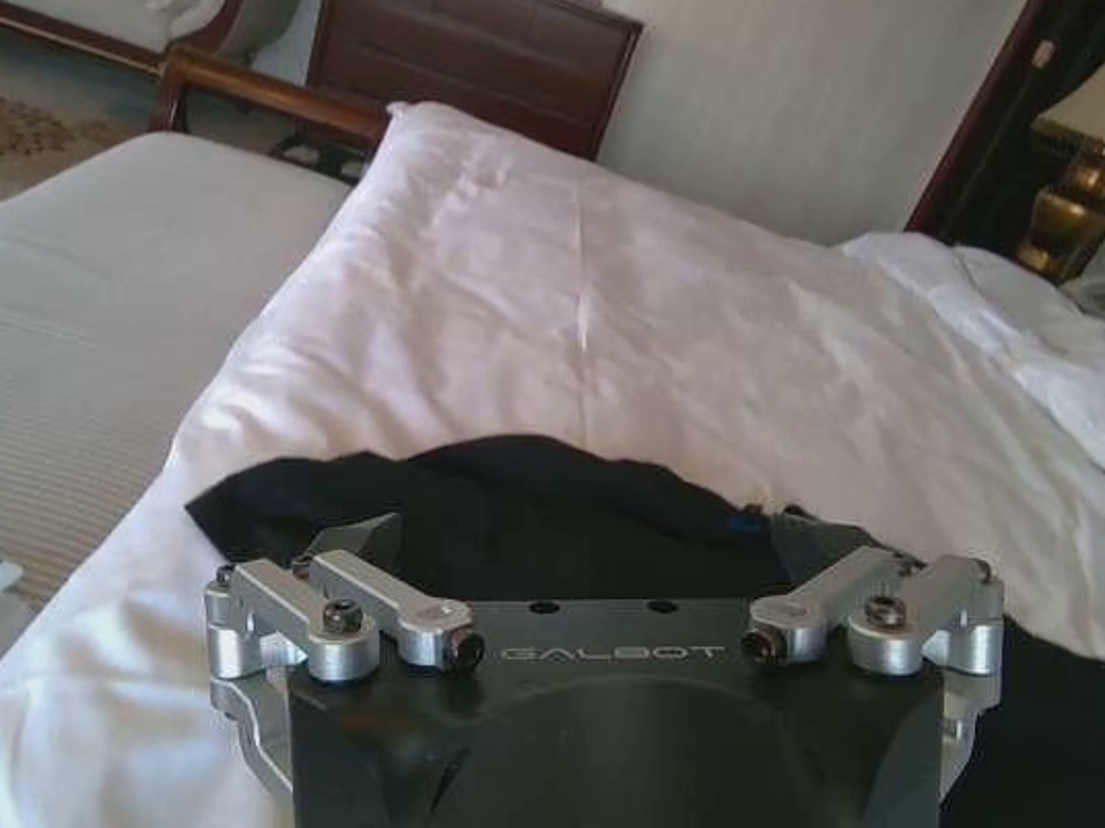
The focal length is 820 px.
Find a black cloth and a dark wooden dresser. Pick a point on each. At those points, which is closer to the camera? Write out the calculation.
Black cloth: pixel (510, 518), depth ≈ 56.6 cm
Dark wooden dresser: pixel (423, 19), depth ≈ 299.5 cm
Compare the depths: 56.6 < 299.5
Closer to the camera: black cloth
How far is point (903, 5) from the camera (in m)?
3.443
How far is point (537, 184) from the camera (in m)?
1.407
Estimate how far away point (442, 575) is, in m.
0.485
